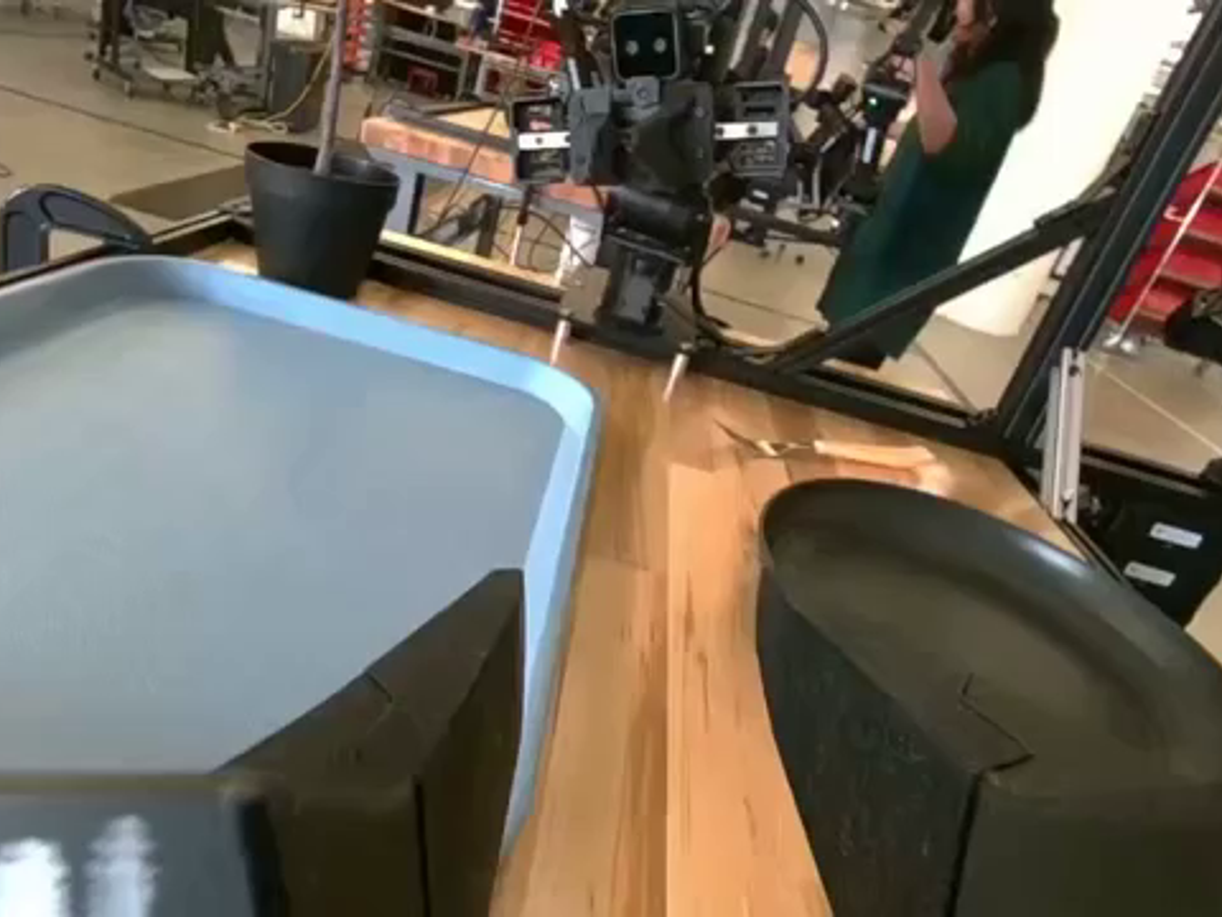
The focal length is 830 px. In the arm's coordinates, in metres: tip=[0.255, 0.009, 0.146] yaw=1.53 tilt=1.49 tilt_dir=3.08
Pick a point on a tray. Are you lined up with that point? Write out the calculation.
Tray: pixel (138, 482)
Going straight down, the gripper lands: below the picture
Offset right in the picture ≈ -0.186 m
Offset up in the picture ≈ 0.256 m
Picture right, in the arm's axes = (cos(yaw), sin(yaw)) = (cos(1.53), sin(1.53)) = (0.041, 0.999)
Picture up, in the arm's axes = (-sin(yaw), cos(yaw)) = (-0.999, 0.041)
Move = offset right * picture right + offset up * picture up = -0.186 * (0.041, 0.999) + 0.256 * (-0.999, 0.041) = (-0.263, -0.175) m
Goal = tip + move = (0.255, 0.009) + (-0.263, -0.175) = (-0.008, -0.166) m
Distance to move = sqrt((-0.263)^2 + (-0.175)^2) = 0.316 m
Lined up (within 0.02 m)? 0.316 >= 0.02, so no
